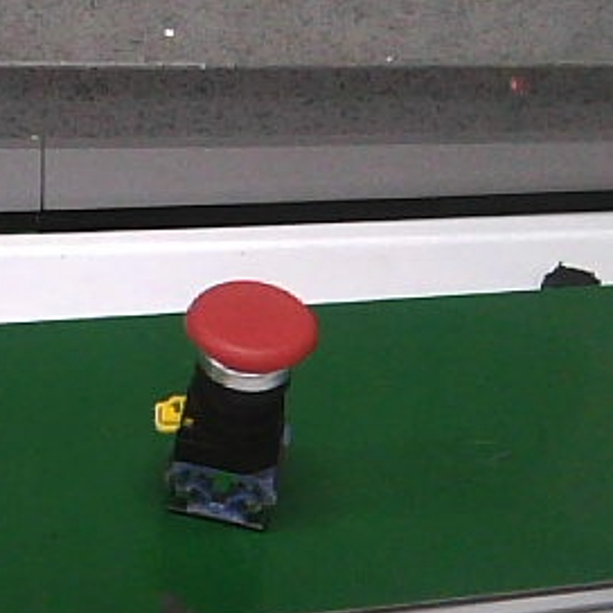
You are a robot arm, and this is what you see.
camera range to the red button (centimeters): 31.7
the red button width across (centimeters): 3.7
